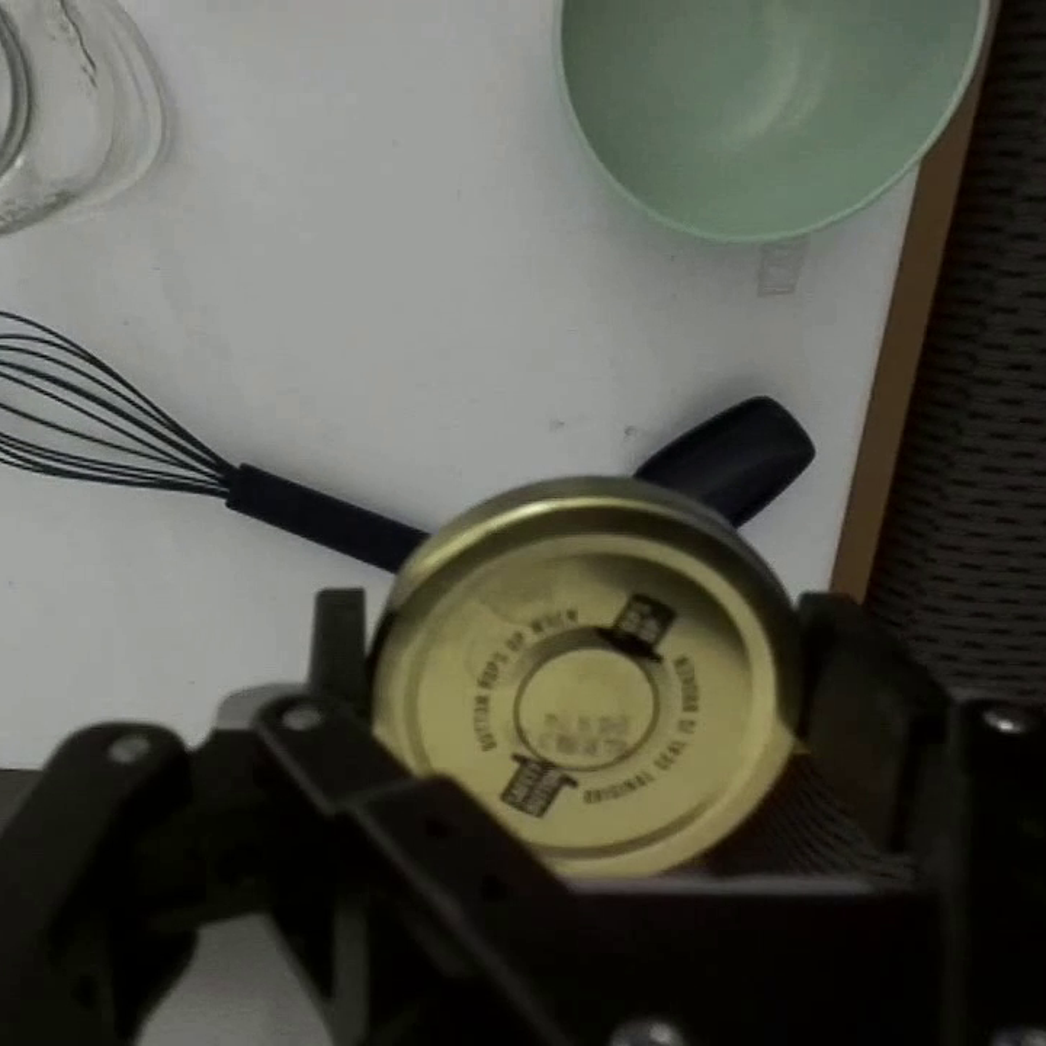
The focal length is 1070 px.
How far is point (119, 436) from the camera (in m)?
0.484
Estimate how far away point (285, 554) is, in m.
0.505
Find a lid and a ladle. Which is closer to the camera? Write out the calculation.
Lid: at (581, 712), depth ≈ 16.7 cm
Ladle: at (731, 458), depth ≈ 46.6 cm
Compare the depths: 16.7 < 46.6
Closer: lid
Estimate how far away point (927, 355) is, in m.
0.572
